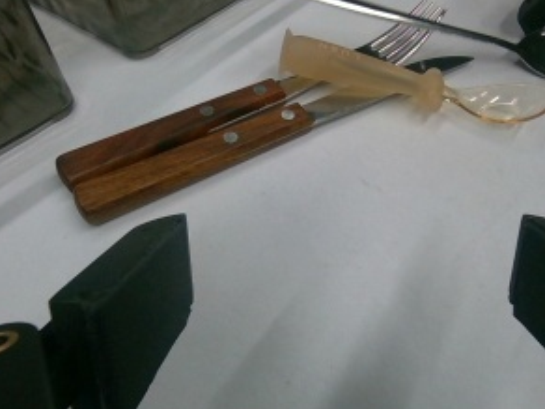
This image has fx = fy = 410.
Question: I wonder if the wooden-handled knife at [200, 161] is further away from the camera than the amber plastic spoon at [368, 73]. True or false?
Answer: False.

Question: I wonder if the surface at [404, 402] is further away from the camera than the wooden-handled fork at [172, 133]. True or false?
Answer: False.

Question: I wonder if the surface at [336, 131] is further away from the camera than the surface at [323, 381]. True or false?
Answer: True.

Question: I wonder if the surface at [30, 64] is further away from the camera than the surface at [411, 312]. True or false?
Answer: True.

